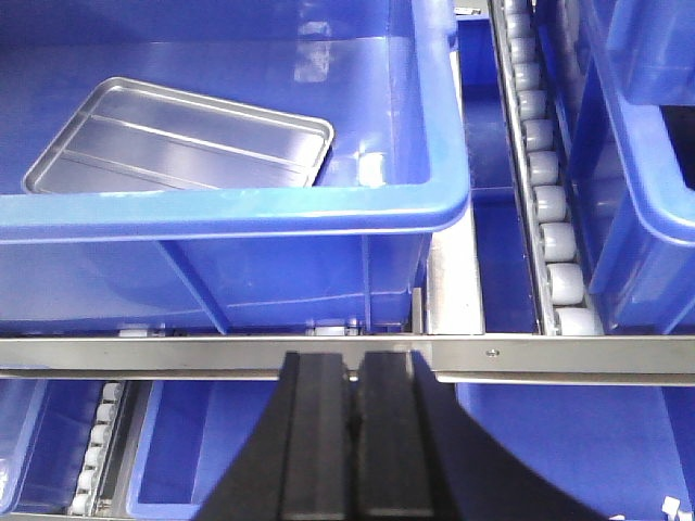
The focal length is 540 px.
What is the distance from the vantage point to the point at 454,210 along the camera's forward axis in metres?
0.241

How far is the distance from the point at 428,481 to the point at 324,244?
0.665 feet

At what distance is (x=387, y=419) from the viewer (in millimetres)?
93

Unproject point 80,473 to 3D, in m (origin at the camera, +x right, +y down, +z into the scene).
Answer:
(-0.410, 0.357, 0.834)

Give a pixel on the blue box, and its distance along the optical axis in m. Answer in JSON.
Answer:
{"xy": [272, 207], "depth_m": 0.240}

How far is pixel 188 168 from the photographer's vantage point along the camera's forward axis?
18.84 inches

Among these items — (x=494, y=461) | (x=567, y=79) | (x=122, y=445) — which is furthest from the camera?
(x=122, y=445)

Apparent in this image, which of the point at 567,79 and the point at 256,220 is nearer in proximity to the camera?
the point at 256,220

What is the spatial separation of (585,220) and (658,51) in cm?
19.8

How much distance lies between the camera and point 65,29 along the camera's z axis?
55.1 cm

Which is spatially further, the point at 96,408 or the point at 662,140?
the point at 96,408

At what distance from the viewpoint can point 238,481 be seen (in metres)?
0.076

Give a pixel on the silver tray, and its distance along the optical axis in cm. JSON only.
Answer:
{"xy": [180, 147], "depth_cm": 49.3}

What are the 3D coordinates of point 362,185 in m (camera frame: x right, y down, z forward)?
(0.013, -0.049, 0.460)

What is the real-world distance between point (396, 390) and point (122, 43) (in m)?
0.573

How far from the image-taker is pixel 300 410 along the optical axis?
0.309ft

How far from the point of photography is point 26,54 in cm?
56.7

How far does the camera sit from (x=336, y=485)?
7.6 centimetres

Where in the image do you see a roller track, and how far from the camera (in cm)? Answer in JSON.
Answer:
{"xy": [543, 195], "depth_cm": 45.0}

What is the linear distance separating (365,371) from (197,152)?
0.421m
